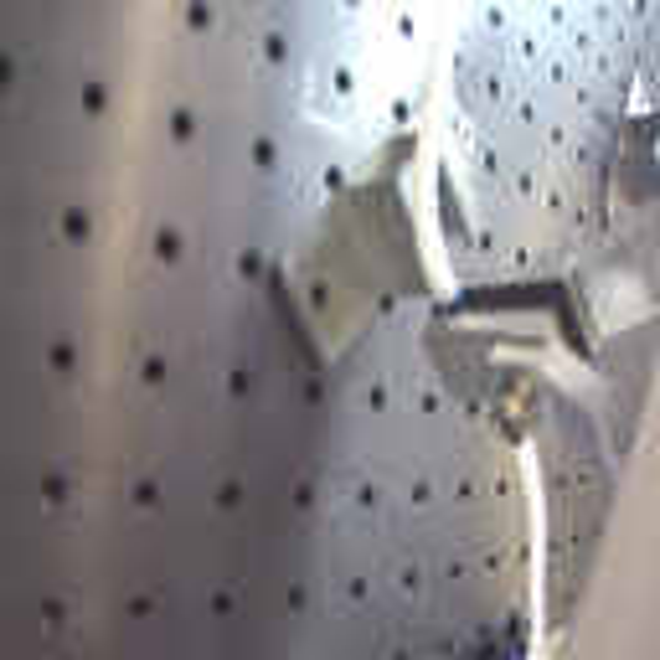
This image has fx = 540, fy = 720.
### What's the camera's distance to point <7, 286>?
11.0 cm.

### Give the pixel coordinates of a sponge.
I can't tell, because I don't see any sponge.

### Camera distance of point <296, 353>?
15.6 cm.

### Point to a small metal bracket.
<373, 244>

